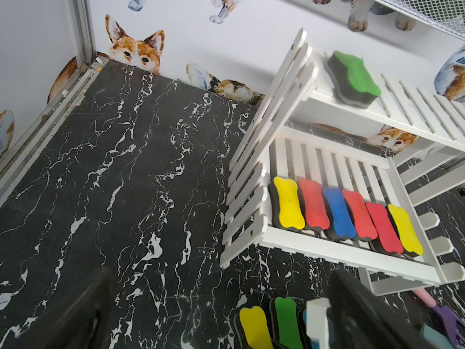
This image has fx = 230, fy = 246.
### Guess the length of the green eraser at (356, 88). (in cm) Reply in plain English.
Best guess, 7 centimeters.

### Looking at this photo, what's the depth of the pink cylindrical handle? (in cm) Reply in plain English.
45 centimeters, roughly.

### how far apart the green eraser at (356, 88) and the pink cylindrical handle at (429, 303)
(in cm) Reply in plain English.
49 centimeters

